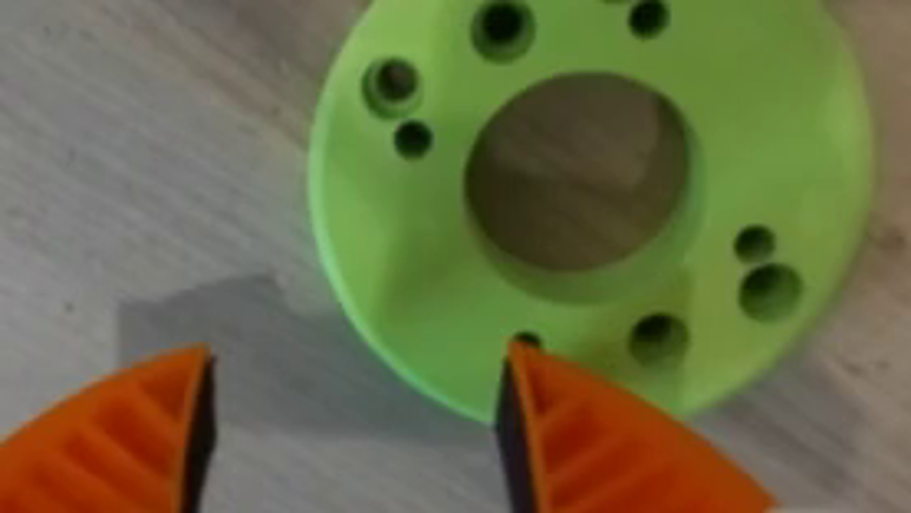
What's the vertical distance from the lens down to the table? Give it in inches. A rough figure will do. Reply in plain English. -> The camera is 8 in above the table.
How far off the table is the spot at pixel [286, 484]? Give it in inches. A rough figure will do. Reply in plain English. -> The spot at pixel [286, 484] is 0 in above the table.
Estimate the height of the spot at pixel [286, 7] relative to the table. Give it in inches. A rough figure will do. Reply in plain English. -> The spot at pixel [286, 7] is 0 in above the table.
